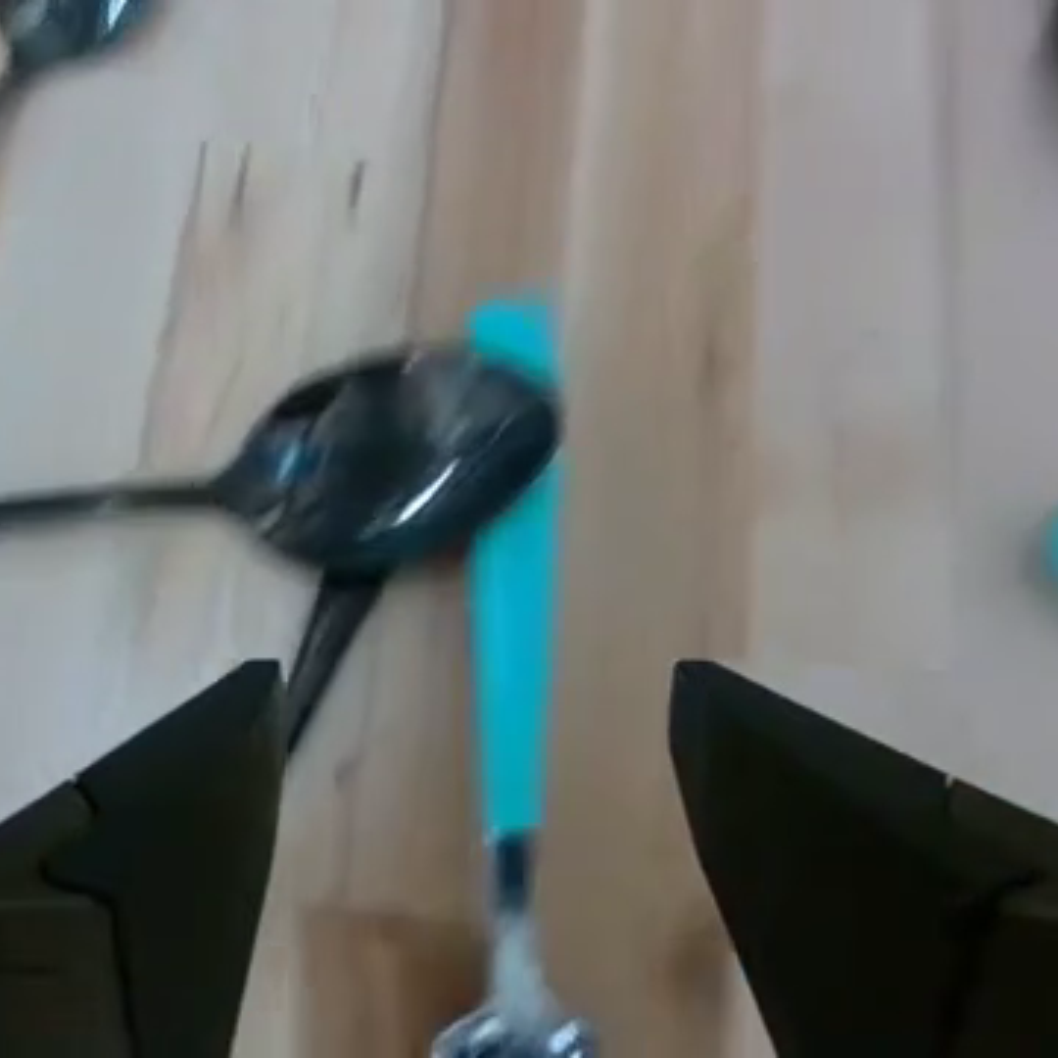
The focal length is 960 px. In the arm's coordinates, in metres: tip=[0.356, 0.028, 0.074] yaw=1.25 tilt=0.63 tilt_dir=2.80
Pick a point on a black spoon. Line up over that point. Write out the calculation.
Black spoon: at (360, 465)
Going straight down, the gripper lands at: (439, 749)
Offset right in the image ≈ -0.015 m
Offset up in the image ≈ 0.051 m
Image right, in the arm's axes = (cos(yaw), sin(yaw)) = (cos(1.25), sin(1.25)) = (0.315, 0.949)
Image up, in the arm's axes = (-sin(yaw), cos(yaw)) = (-0.949, 0.315)
Move = offset right * image right + offset up * image up = -0.015 * (0.315, 0.949) + 0.051 * (-0.949, 0.315) = (-0.053, 0.002) m
Target = tip + move = (0.356, 0.028) + (-0.053, 0.002) = (0.303, 0.030) m
Length of the move = sqrt((-0.053)^2 + 0.002^2) = 0.053 m
Lined up before the move (within 0.02 m)? 0.053 >= 0.02, so no
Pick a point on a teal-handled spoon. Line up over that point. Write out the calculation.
Teal-handled spoon: at (506, 633)
Going straight down, the gripper lands at: (439, 749)
Offset right in the image ≈ 0.014 m
Offset up in the image ≈ 0.021 m
Image right, in the arm's axes = (cos(yaw), sin(yaw)) = (cos(1.25), sin(1.25)) = (0.315, 0.949)
Image up, in the arm's axes = (-sin(yaw), cos(yaw)) = (-0.949, 0.315)
Move = offset right * image right + offset up * image up = 0.014 * (0.315, 0.949) + 0.021 * (-0.949, 0.315) = (-0.016, 0.020) m
Target = tip + move = (0.356, 0.028) + (-0.016, 0.020) = (0.340, 0.048) m
Length of the move = sqrt((-0.016)^2 + 0.020^2) = 0.026 m
Lined up before the move (within 0.02 m)? 0.026 >= 0.02, so no
